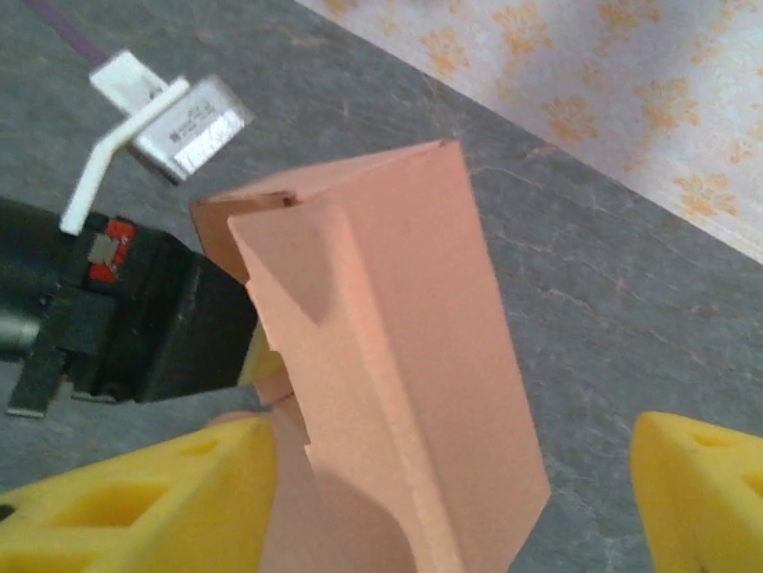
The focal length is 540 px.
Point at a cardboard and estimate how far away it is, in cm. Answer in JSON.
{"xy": [358, 254], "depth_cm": 10.5}
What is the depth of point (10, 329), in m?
0.171
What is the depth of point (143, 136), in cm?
20.1
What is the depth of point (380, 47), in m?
0.591
